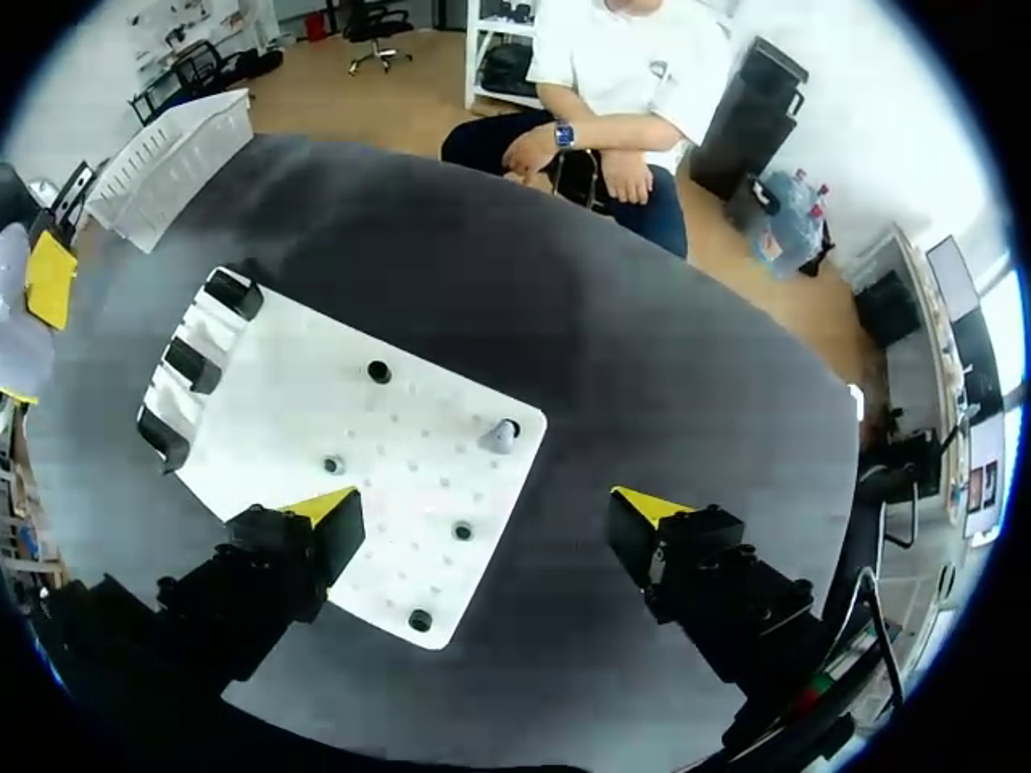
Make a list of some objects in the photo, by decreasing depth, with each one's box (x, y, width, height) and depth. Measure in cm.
1. blue wristwatch: [554, 121, 21, 29], 48.5 cm
2. white plastic board: [143, 288, 403, 361], 18.5 cm
3. grey plastic cone: [478, 419, 39, 35], 17.9 cm

